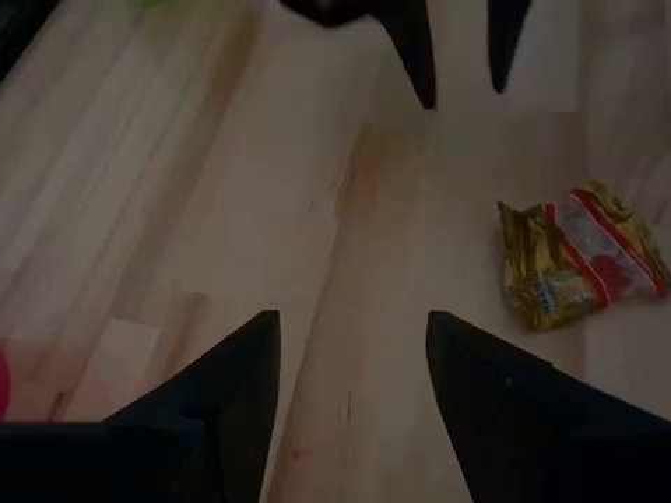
Question: Quick one: how much further out is the surface at (227, 143) than the surface at (647, 267)?
[a] 0.067 metres
[b] 0.111 metres
Answer: [b]

Question: Along the viewing direction, how far away is the surface at (250, 460)?
[a] 0.077 metres
[b] 0.111 metres
[c] 0.053 metres
Answer: [a]

Question: Measure the surface at (227, 143) to the surface at (647, 267), straight line.
[a] 0.544 metres
[b] 0.280 metres
[c] 1.057 metres
[d] 0.144 metres
Answer: [b]

